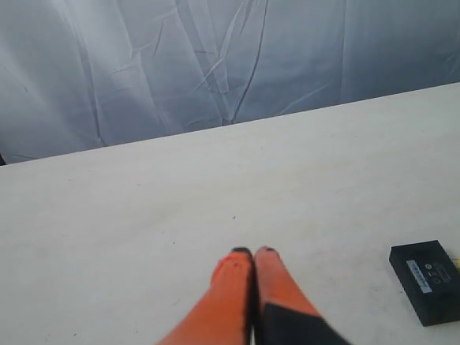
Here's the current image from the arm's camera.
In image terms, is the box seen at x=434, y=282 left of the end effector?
no
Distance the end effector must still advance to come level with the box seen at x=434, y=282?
Roughly 229 mm.
